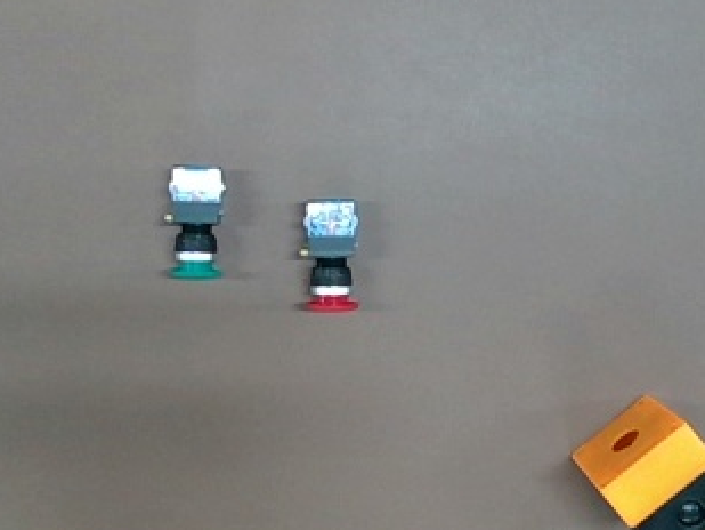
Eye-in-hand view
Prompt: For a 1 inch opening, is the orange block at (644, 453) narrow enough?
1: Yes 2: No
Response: 2

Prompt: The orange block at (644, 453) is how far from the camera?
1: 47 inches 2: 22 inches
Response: 2

